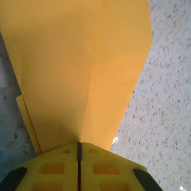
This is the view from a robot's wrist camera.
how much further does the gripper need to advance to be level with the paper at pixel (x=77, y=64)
About 0.010 m
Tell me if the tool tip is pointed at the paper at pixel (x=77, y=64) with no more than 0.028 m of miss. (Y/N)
N
